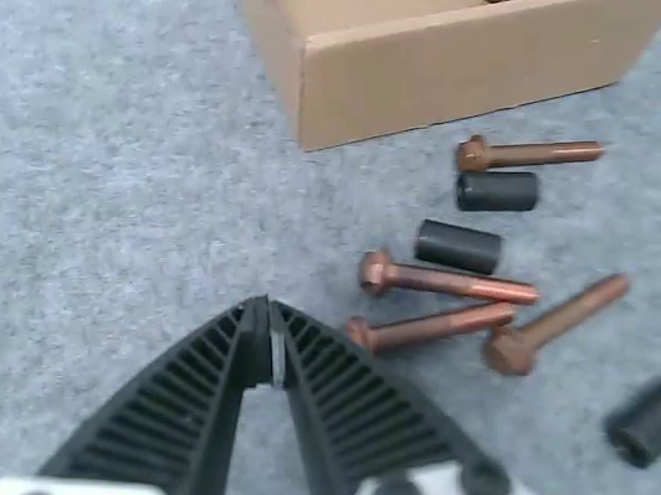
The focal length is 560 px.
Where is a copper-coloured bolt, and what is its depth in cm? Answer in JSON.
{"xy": [475, 155], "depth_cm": 26.3}
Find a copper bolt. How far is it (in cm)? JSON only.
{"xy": [511, 347], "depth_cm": 21.5}
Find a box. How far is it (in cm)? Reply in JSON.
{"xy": [378, 37], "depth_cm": 22.8}
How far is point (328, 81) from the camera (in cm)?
24.1
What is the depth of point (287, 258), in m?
0.25
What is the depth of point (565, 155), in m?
0.28
